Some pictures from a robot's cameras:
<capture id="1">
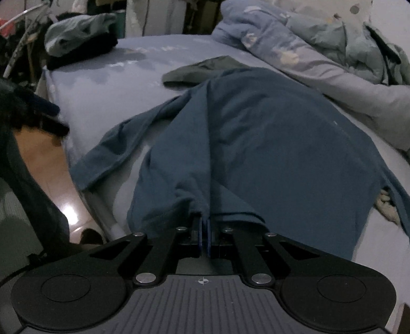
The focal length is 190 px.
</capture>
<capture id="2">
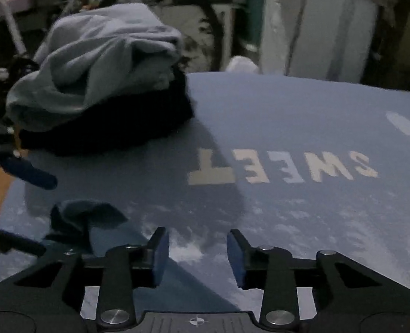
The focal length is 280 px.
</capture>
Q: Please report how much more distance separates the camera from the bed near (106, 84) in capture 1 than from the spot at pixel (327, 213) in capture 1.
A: 14.1 cm
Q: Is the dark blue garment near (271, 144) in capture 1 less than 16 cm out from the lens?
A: No
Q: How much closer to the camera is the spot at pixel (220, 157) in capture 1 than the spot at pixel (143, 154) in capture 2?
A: 9.5 cm
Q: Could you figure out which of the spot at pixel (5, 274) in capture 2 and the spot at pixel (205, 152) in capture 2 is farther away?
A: The spot at pixel (205, 152) in capture 2
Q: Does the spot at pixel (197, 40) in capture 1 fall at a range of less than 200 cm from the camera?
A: Yes
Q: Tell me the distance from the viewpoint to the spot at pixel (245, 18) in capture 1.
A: 75.8 cm
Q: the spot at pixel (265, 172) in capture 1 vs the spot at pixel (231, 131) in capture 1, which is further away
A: The spot at pixel (231, 131) in capture 1
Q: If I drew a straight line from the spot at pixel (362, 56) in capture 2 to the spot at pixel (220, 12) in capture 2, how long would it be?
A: 68.7 cm
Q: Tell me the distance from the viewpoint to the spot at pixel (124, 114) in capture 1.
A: 30.6 cm
